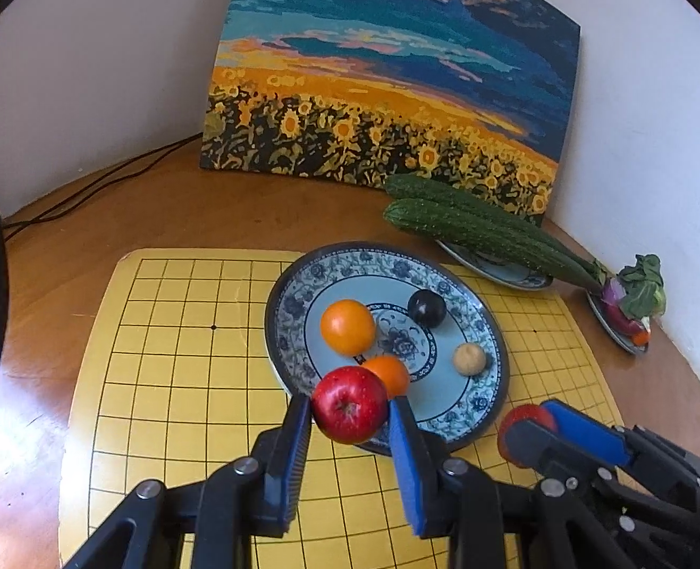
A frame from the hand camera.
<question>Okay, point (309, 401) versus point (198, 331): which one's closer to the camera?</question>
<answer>point (309, 401)</answer>
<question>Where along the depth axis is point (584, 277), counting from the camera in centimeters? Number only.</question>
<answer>31</answer>
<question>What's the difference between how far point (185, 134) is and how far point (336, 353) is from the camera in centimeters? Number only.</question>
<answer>17</answer>
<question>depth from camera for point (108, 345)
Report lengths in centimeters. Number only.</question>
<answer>17</answer>
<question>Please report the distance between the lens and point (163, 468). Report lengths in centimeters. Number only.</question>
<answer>13</answer>
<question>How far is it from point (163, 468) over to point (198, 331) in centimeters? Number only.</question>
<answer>9</answer>
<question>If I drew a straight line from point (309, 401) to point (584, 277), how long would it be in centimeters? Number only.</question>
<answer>35</answer>
